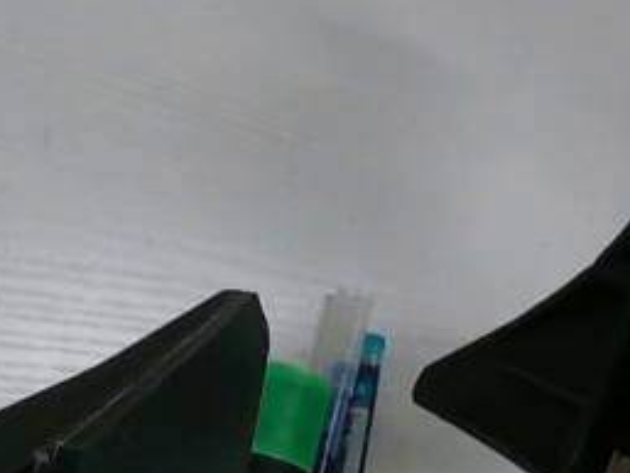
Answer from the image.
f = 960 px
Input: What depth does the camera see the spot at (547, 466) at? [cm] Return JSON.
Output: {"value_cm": 25.1}
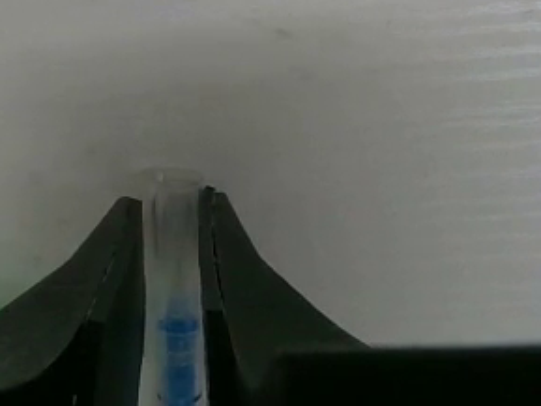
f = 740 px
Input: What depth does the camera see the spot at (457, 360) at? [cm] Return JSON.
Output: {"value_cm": 3.6}
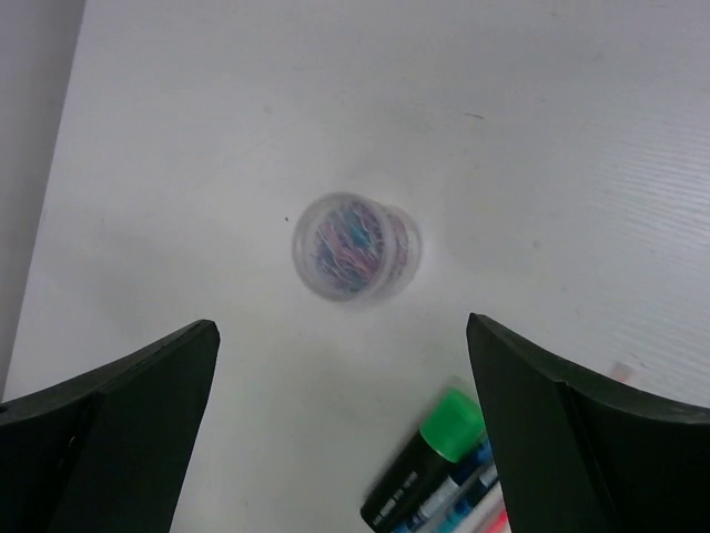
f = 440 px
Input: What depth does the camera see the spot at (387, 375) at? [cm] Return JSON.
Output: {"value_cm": 27.7}
